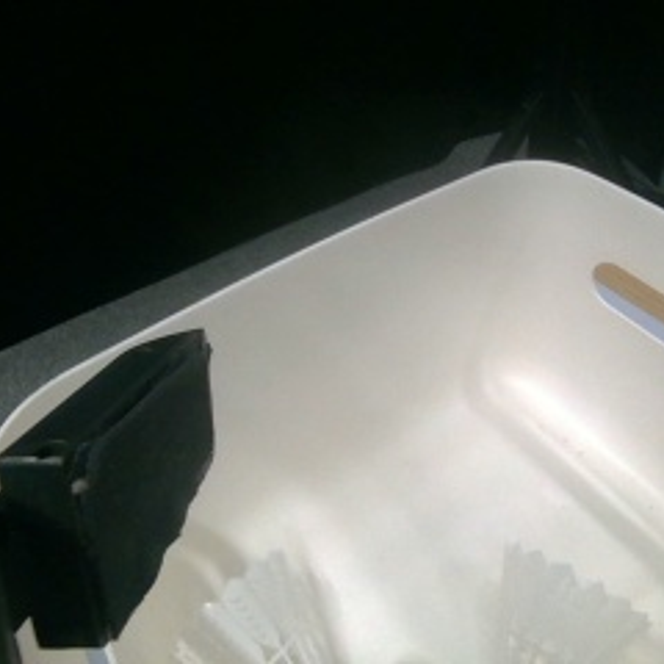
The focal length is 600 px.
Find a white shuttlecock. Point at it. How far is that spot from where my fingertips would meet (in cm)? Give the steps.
Where the fingertips would meet: at (444, 366), depth: about 11.2 cm
White shuttlecock: at (568, 626), depth: about 26.8 cm
Ahead = object depth - fingertip depth = 26.8 - 11.2 = 15.6 cm
Right of the fingertips: about 6.8 cm
Down from the fingertips: about 12.6 cm
Distance = sqrt(ahead^2 + right^2 + down^2) = sqrt(15.6^2 + 6.8^2 + 12.6^2) = 21.2 cm
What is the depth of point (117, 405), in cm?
6.9
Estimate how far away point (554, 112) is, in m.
1.378
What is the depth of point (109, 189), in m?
1.070
